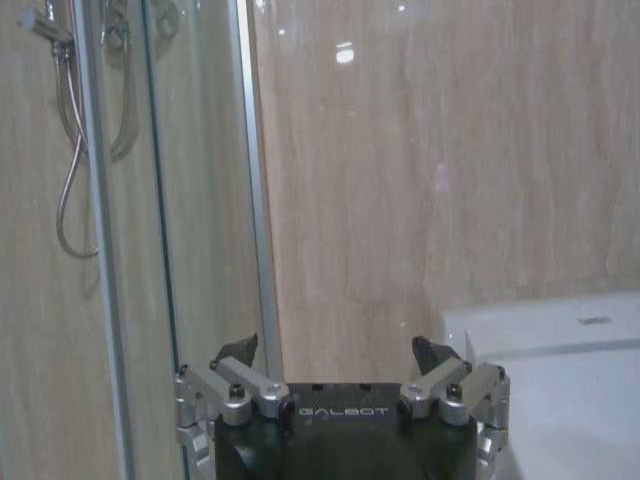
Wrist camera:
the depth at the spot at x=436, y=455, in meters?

It's 0.109 meters away.

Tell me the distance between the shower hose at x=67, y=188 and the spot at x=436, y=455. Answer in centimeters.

Close to 105.0 centimeters.

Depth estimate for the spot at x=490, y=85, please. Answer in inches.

Somewhere near 28.2 inches.

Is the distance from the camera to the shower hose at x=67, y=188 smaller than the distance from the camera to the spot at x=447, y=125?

nope

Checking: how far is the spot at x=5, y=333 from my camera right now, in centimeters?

90.6 centimeters or so.

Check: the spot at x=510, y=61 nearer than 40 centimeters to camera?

nope

